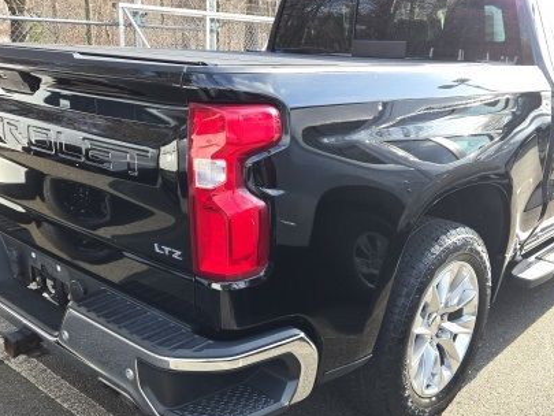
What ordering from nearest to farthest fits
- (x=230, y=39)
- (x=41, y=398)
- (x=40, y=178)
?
(x=40, y=178) < (x=41, y=398) < (x=230, y=39)

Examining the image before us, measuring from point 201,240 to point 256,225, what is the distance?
0.17 metres

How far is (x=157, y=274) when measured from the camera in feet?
6.92

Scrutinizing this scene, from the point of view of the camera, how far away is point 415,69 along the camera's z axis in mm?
2470

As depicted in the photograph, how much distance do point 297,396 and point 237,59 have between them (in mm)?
1543

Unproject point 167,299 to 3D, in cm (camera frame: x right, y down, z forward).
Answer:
(-35, 29, 210)

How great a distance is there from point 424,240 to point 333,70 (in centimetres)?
84

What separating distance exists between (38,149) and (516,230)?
2251 millimetres

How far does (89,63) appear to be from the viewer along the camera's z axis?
2091mm

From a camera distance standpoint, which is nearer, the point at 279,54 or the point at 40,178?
the point at 40,178

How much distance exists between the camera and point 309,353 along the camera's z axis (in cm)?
209

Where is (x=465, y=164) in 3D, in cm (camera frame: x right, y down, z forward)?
(78, -18, 260)

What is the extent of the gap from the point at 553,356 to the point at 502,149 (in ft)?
4.40

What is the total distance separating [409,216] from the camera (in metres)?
2.34

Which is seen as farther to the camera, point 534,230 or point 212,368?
point 534,230

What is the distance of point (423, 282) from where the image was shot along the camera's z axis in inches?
98.1

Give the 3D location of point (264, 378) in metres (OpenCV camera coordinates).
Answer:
(-0.04, 0.56, 2.11)

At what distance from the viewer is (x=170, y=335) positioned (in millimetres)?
1983

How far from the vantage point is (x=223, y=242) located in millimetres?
1885

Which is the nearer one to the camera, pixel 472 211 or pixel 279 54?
pixel 472 211

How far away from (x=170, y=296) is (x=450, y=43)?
2.35 metres

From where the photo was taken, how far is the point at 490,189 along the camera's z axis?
2.95 meters

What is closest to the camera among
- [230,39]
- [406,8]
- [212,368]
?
[212,368]
